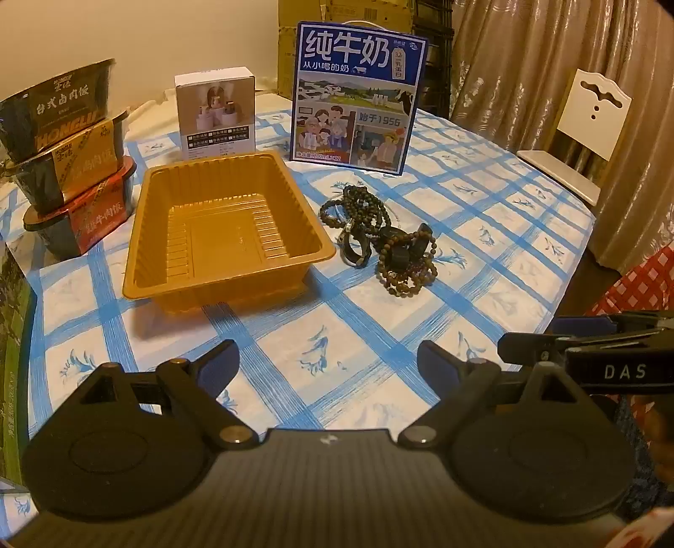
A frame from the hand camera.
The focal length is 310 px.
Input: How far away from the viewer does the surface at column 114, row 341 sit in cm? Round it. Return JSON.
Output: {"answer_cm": 27}
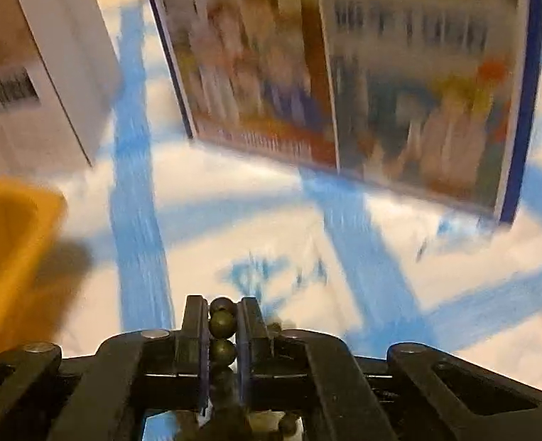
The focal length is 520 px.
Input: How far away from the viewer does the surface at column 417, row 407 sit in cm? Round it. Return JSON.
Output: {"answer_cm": 8}
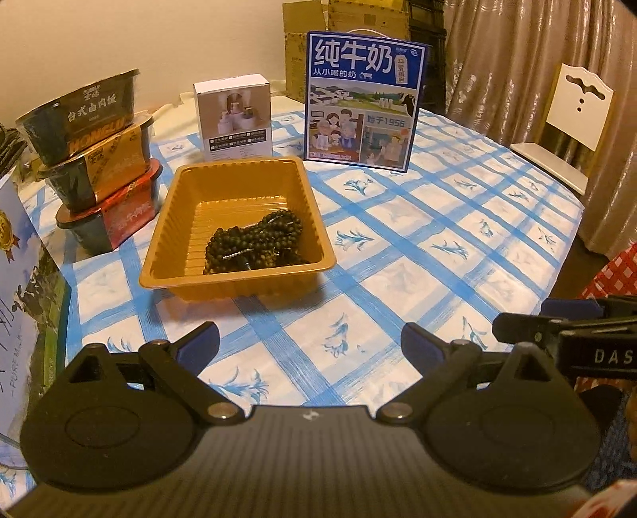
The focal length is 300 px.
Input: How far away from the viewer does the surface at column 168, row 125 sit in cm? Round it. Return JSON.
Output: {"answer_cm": 81}
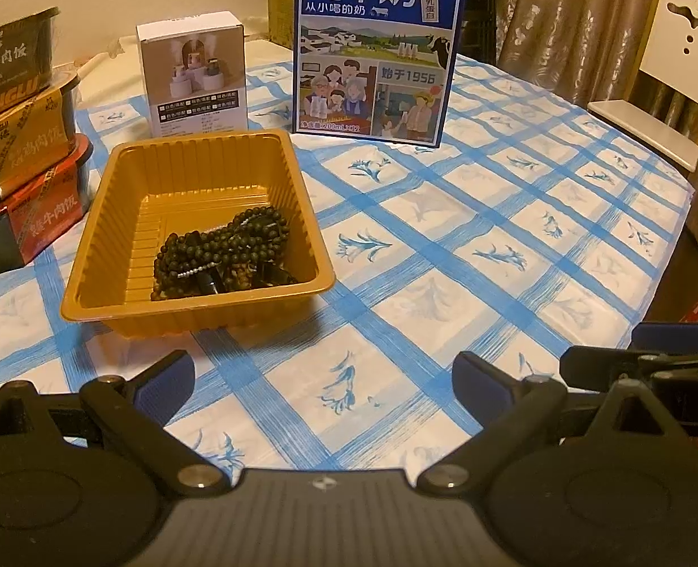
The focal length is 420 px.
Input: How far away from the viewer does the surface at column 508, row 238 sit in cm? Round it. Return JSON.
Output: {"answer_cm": 46}
